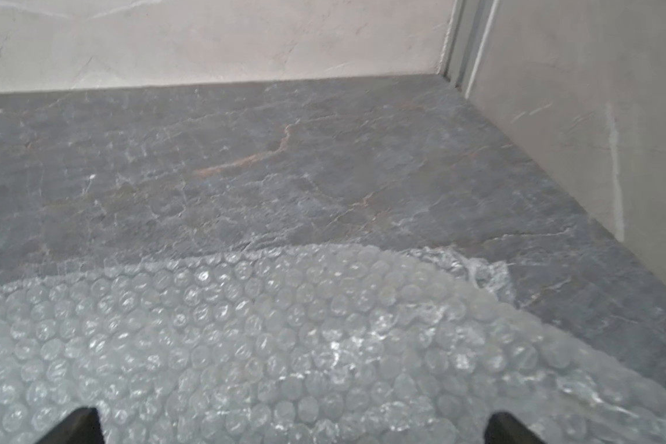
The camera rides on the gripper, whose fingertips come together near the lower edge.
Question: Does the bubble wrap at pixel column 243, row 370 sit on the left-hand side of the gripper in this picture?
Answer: Yes.

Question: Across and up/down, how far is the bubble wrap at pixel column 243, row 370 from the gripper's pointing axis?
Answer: Go 0.029 m to the left and 0.063 m down.

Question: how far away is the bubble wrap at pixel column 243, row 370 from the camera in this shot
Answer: Roughly 0.189 m from the viewpoint.

